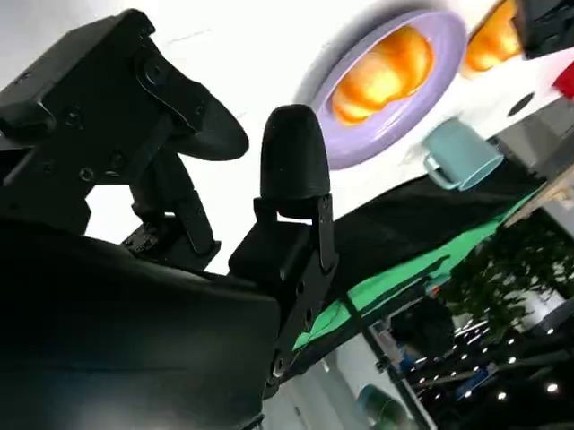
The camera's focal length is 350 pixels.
what is distance of the plate at column 448, row 49 to the camera
Options: 1.2ft | 0.7ft
1.2ft
The surface at column 517, row 392 vs the surface at column 369, row 124: is the first one nearer the camera?
Options: Yes | No
No
Find the distance between the surface at column 359, row 159 and the plate at column 448, row 49.
Options: 1.1ft | 0.5ft
0.5ft
